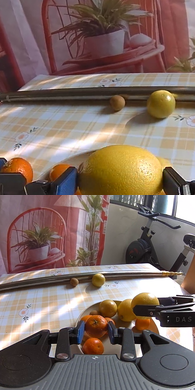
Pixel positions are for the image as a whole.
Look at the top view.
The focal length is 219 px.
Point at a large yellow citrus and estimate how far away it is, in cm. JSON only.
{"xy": [122, 180], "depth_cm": 12.3}
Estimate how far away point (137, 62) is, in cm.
78.0
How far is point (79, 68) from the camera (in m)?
0.750
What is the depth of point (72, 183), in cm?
12.3
